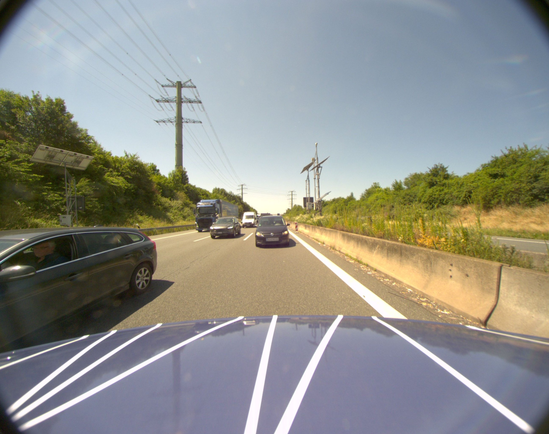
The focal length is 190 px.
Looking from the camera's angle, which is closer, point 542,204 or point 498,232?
point 498,232

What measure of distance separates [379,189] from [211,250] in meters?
71.4

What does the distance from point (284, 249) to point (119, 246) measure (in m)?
6.93

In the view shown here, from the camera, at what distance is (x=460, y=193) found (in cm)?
2843

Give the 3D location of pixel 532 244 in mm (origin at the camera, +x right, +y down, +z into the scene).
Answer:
(16955, 1655, 12724)

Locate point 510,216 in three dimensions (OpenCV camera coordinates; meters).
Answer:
(25.73, -0.35, 21.07)

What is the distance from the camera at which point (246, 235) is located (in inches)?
700

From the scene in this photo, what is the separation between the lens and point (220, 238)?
52.0 ft

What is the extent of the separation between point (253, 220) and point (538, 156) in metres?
34.7

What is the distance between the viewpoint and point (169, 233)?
23442 mm

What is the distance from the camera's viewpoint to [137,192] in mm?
29183

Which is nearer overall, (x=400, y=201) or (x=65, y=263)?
(x=65, y=263)

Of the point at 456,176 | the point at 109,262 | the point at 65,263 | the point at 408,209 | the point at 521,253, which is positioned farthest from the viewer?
the point at 408,209

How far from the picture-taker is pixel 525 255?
848 cm

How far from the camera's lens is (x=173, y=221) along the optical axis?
102 ft

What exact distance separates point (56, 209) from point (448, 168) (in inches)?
2018

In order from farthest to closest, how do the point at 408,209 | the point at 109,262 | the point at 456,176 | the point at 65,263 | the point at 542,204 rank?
the point at 408,209 > the point at 456,176 > the point at 542,204 > the point at 109,262 > the point at 65,263

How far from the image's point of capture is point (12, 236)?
11.3m

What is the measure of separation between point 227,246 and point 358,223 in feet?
24.0

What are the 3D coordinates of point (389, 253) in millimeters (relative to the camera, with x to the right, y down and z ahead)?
(2801, 833, 4728)

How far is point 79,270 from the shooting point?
9.36 feet

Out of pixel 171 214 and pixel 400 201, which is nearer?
pixel 171 214

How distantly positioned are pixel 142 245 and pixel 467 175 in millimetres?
49123
